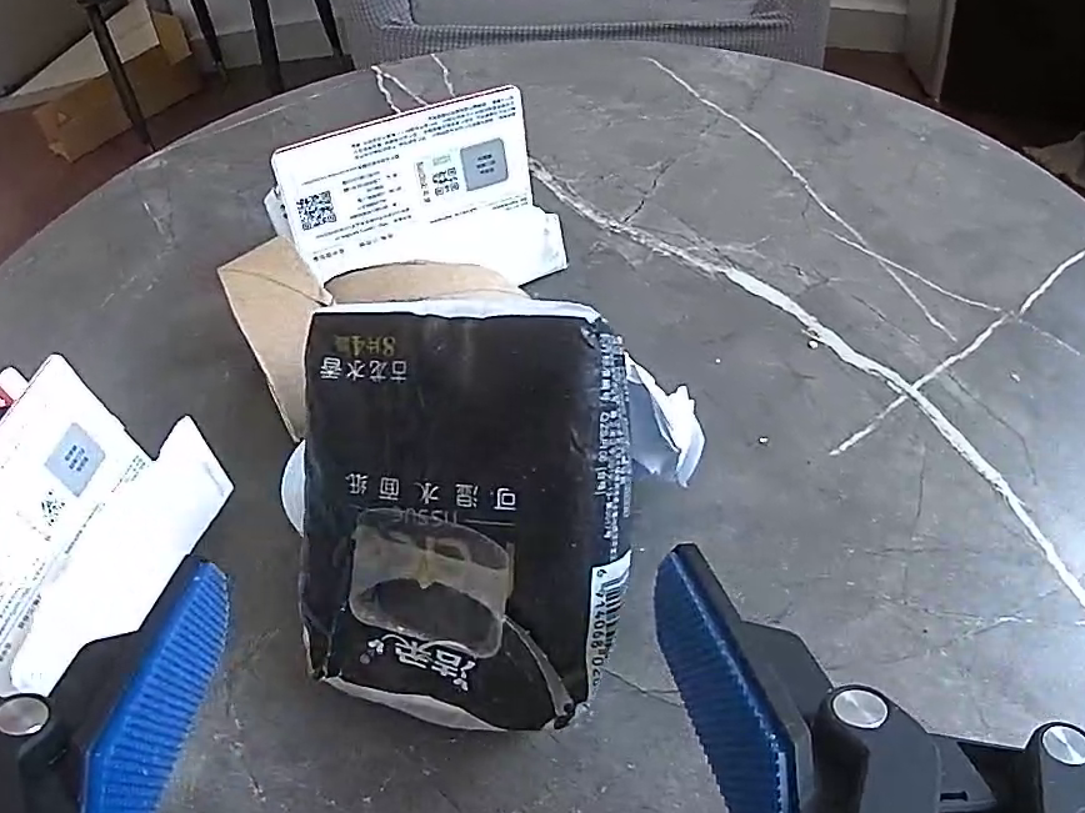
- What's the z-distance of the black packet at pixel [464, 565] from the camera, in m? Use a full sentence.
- The range from the camera to the black packet at pixel [464, 565] is 0.12 m.
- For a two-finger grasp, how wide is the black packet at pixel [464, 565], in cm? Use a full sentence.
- The estimated width of the black packet at pixel [464, 565] is 6 cm.
